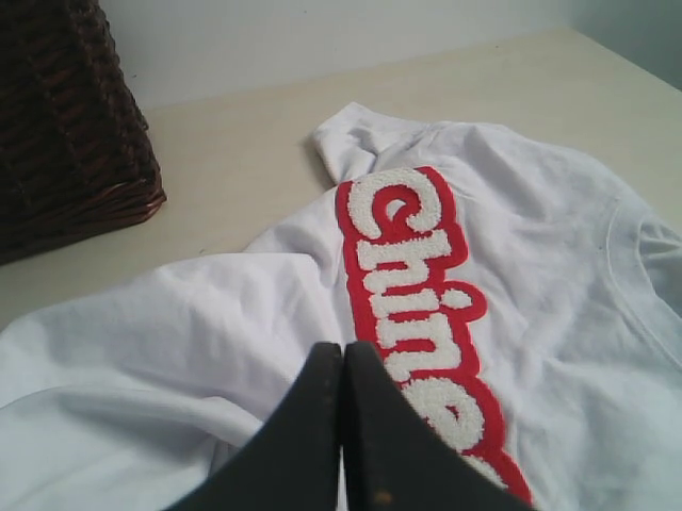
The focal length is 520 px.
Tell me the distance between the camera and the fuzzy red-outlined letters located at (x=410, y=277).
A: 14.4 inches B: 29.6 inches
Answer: A
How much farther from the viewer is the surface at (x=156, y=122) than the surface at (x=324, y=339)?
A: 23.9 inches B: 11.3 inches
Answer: B
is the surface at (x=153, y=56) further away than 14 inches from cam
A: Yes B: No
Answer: A
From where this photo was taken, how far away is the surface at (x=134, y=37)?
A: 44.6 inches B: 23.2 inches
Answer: B
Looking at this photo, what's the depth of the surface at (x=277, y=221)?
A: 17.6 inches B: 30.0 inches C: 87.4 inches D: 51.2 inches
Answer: A
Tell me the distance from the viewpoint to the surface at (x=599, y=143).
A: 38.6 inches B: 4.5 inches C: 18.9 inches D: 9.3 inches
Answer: C
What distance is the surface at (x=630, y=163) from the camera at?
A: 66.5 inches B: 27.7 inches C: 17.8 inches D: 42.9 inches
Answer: C
